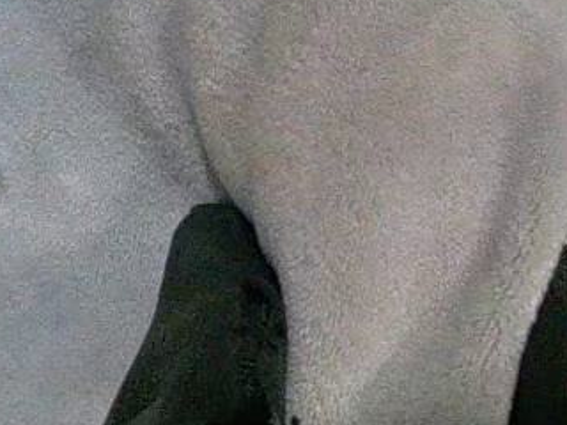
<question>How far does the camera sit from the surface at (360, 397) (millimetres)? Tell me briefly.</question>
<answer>Measured from the camera, the surface at (360, 397) is 70 millimetres away.</answer>
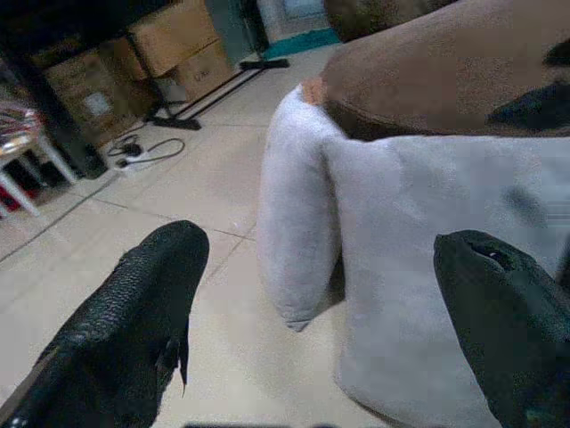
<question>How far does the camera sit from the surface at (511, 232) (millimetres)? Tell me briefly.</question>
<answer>Measured from the camera, the surface at (511, 232) is 336 millimetres away.</answer>
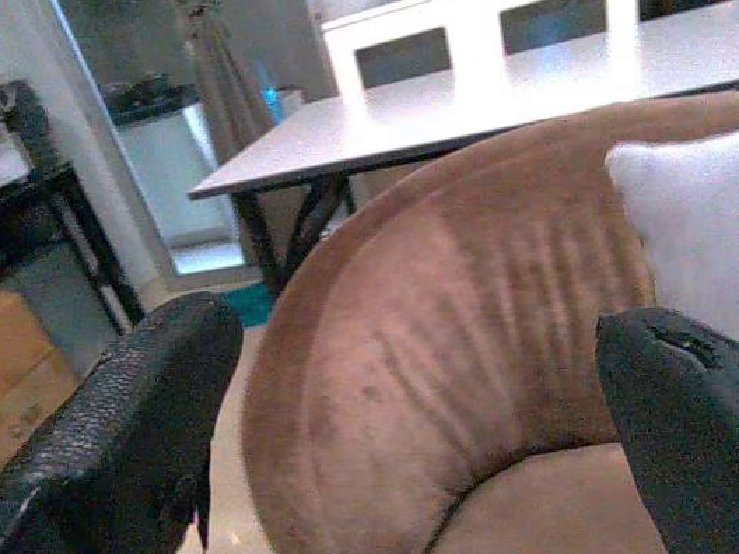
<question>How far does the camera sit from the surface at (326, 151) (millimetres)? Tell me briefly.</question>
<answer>Measured from the camera, the surface at (326, 151) is 924 millimetres away.</answer>
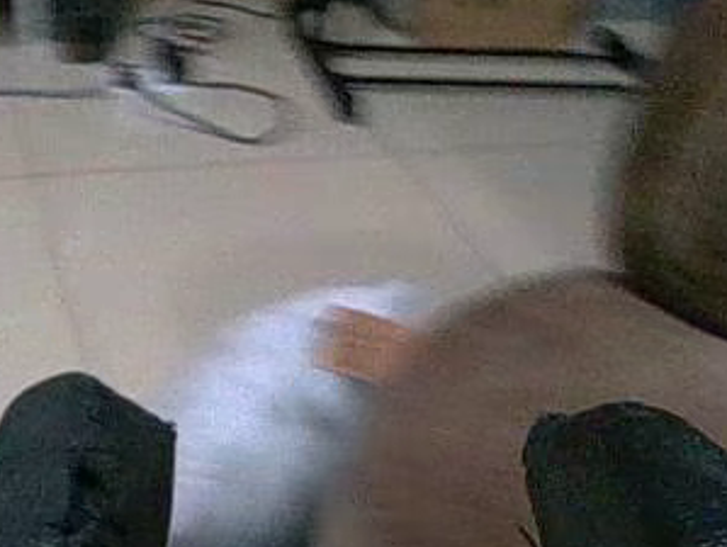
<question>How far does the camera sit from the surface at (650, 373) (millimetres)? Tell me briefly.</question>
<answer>Measured from the camera, the surface at (650, 373) is 538 millimetres away.</answer>
